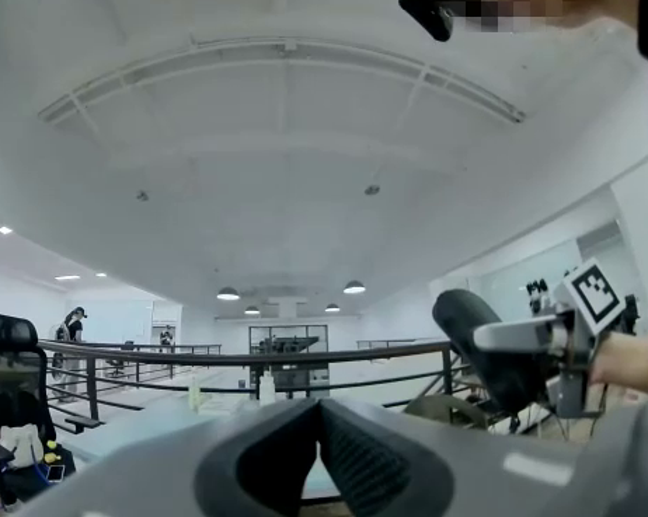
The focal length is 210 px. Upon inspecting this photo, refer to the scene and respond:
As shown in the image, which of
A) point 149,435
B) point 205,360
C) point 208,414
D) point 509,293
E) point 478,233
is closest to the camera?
point 149,435

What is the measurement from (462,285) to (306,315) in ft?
18.515

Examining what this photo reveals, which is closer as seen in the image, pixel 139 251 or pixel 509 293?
pixel 139 251

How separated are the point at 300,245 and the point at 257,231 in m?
1.226

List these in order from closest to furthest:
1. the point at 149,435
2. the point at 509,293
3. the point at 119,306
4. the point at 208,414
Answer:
1. the point at 149,435
2. the point at 208,414
3. the point at 509,293
4. the point at 119,306

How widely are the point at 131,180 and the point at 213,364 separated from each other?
3551mm

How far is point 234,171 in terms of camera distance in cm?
315.4

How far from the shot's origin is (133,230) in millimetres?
3130

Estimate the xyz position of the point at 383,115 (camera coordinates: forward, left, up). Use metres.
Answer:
(2.496, -0.760, 1.843)

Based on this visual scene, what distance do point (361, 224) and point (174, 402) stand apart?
4584mm

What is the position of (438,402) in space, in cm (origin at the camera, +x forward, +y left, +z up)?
(112.5, -79.1, -93.7)

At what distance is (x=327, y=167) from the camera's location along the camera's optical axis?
3292 millimetres

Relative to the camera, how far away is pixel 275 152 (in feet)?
9.614

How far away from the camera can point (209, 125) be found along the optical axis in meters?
2.354

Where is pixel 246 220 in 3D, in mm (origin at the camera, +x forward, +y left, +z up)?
(4367, 1637, 838)

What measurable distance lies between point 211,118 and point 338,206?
2662 millimetres

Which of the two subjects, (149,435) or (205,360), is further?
(205,360)

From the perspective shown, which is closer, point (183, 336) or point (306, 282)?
point (183, 336)

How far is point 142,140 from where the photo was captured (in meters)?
2.214

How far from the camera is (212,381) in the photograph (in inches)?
228.09

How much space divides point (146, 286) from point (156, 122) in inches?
133.12

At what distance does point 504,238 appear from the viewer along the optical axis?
2.723 meters

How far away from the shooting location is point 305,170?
3.323 meters
